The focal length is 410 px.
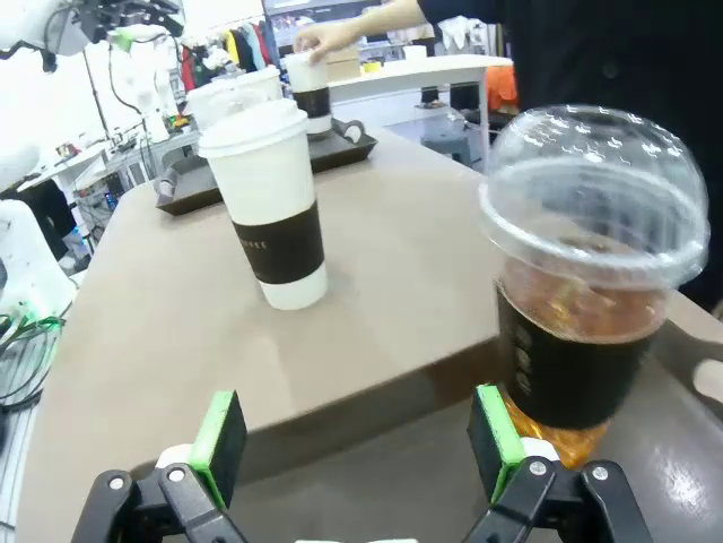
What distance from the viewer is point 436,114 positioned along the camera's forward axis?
4.502 metres

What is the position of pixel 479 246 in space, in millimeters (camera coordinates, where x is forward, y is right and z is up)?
(406, 119, 37)

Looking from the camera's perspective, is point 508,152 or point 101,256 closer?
point 508,152

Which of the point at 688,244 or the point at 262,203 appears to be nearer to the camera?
the point at 688,244

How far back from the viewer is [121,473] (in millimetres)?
86

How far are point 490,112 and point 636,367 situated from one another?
3115 millimetres

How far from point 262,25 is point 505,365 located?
474.8 cm

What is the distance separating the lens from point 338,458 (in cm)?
23.0

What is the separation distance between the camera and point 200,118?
28.23 inches

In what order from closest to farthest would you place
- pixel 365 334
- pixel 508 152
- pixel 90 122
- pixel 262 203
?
1. pixel 508 152
2. pixel 262 203
3. pixel 365 334
4. pixel 90 122

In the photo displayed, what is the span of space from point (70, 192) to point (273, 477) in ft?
8.335

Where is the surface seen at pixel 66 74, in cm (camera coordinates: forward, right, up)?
(179.9, -181.7, 127.6)

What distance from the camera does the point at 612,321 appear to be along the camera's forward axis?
0.122 m

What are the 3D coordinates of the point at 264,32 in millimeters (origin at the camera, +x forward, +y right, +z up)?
(3905, -1095, 2797)

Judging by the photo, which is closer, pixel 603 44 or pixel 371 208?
pixel 603 44

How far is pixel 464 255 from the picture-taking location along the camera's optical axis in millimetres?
397

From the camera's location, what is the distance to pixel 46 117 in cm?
175.0

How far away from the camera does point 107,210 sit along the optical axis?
2265 mm

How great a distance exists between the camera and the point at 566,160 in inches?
4.54

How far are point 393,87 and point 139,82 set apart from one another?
58.19 inches

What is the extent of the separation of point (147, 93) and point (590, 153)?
8.377ft

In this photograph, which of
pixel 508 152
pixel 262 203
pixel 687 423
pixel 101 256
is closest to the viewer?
pixel 508 152

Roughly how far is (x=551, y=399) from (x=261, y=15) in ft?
16.149
